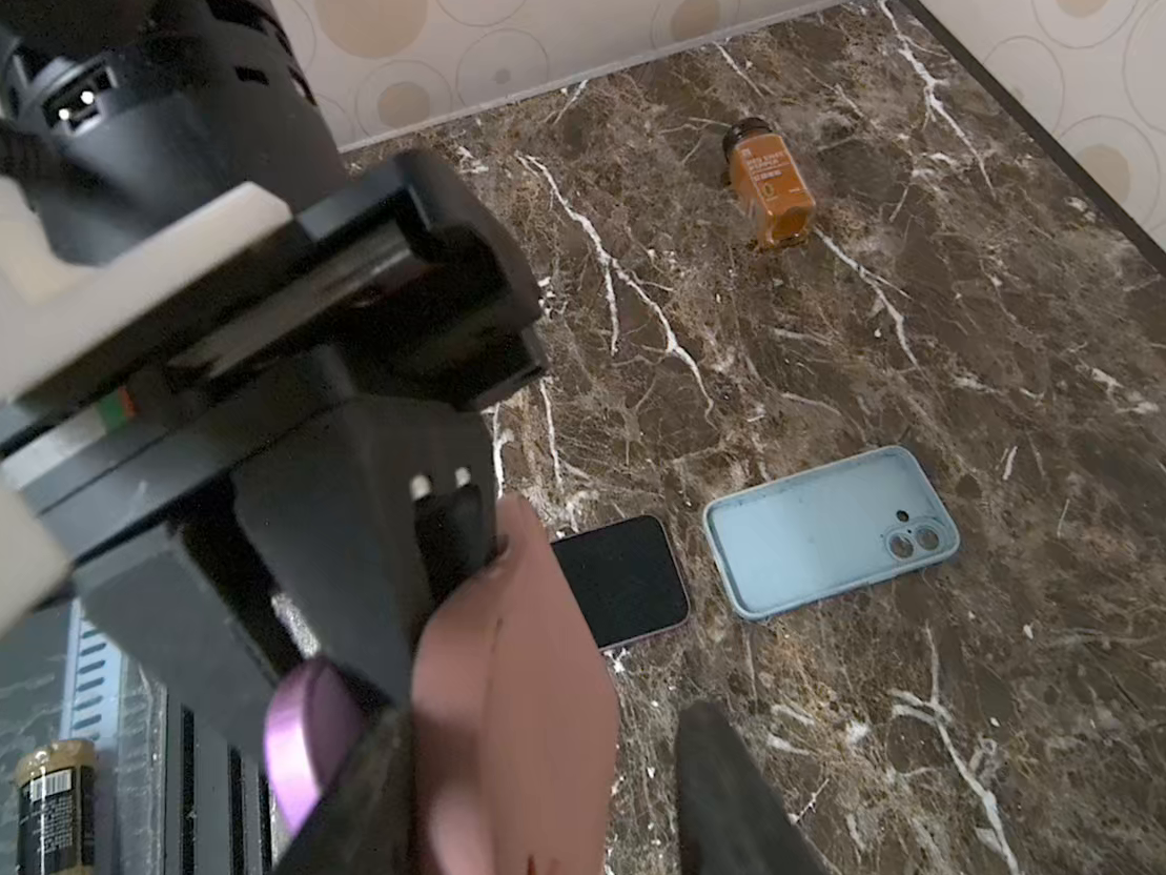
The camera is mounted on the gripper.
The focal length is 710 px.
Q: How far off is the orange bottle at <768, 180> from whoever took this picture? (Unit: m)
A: 0.576 m
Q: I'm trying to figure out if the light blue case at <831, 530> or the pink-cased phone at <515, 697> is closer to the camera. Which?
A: the pink-cased phone
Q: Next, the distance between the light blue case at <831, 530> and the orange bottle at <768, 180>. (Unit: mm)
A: 264 mm
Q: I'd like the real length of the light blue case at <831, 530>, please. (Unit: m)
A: 0.152 m
